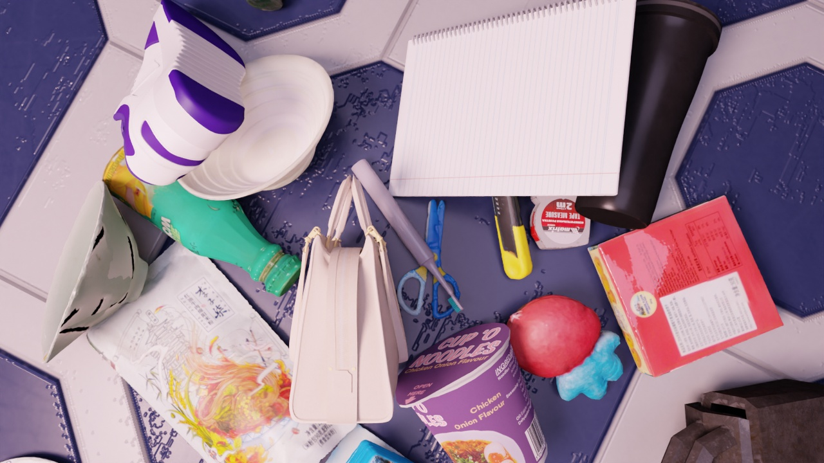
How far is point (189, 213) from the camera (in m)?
0.560
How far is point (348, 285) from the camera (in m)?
0.476
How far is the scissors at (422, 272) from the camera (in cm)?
62.1
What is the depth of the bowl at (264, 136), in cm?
58.9
